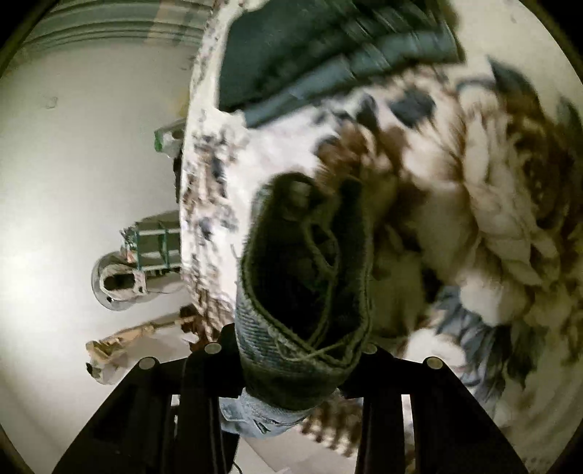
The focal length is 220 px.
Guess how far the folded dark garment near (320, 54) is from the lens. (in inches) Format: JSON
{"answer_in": 6.5}
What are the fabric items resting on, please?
A floral-patterned cloth surface
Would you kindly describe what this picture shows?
A black gripper is at a crumpled dark cloth on a floral-patterned surface, with folded dark fabric nearby and part of a room visible to the left.
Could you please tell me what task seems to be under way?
The gripper seems to be handling a piece of dark clothing, possibly to fold or stack it.
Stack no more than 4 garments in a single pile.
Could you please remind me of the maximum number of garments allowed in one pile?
The maximum is 4 garments in one pile.
